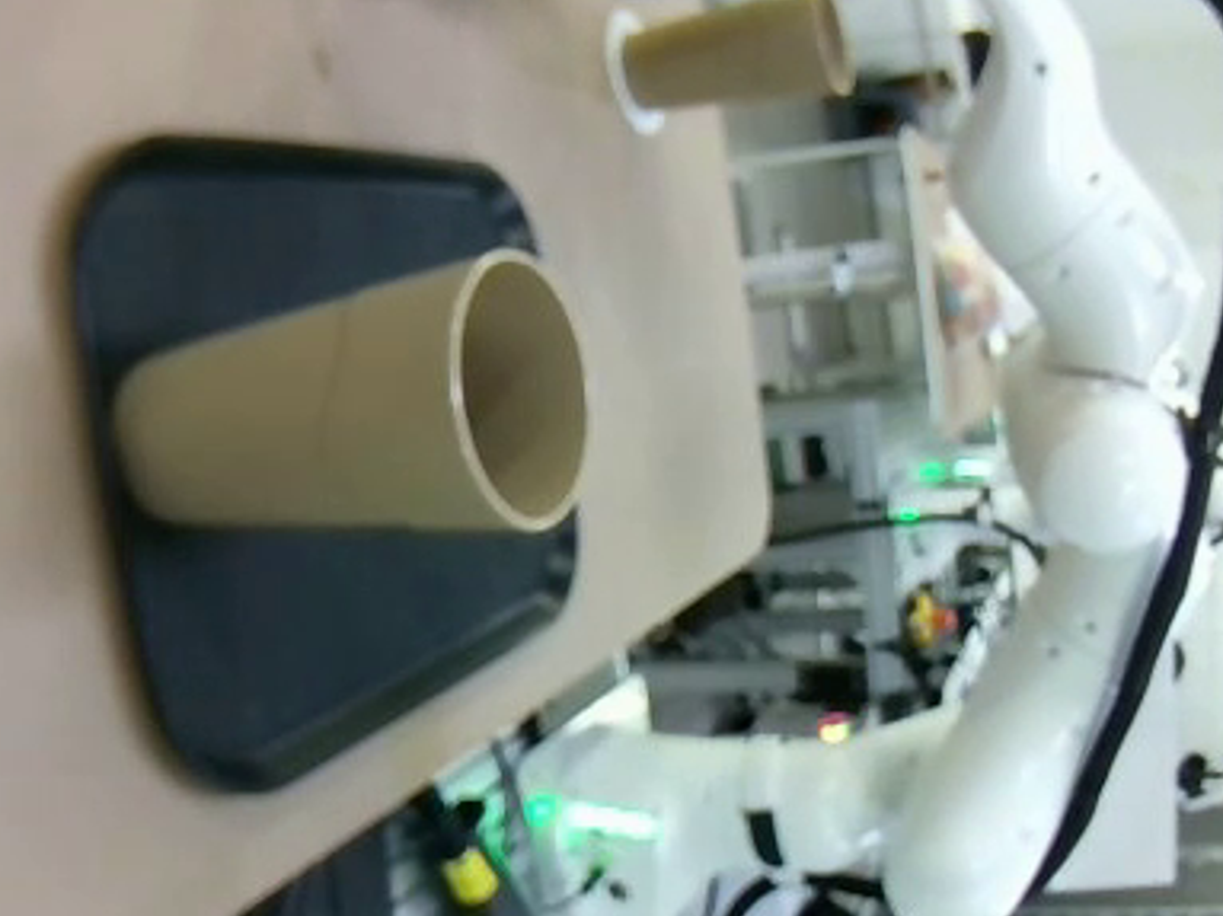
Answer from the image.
### To get the black tray at (288, 643) over to the cup, would it have to move closer to the camera or farther from the camera?
closer

### Does the cup measure less than 2 inches in width? Reply YES or NO.
NO

### To drag the cup across to the black tray at (288, 643), does it go up or down in the image?
down

### To be centred horizontally in the shot, must the cup move to the right or to the left?
right

